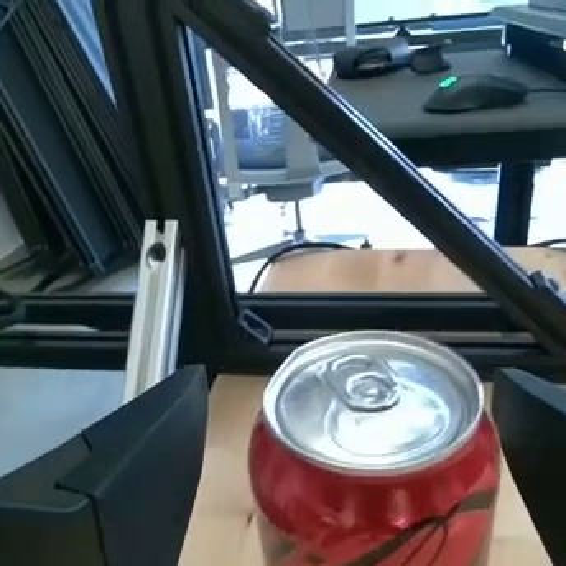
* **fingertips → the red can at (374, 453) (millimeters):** 13
